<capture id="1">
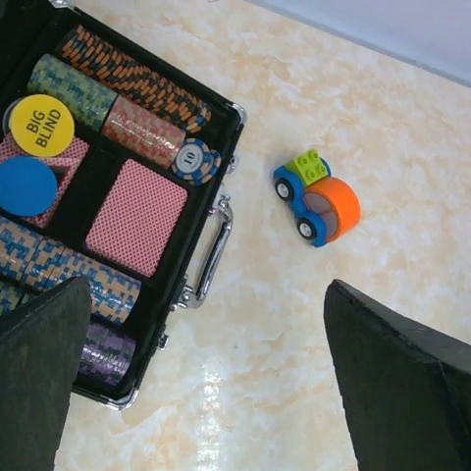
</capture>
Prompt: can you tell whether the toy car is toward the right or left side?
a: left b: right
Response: b

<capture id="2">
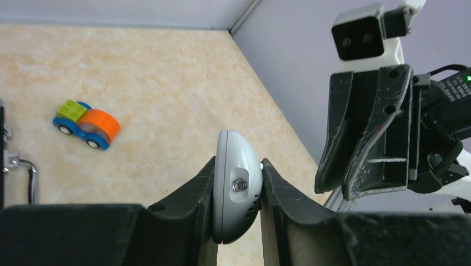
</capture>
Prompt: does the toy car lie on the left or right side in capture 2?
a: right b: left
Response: b

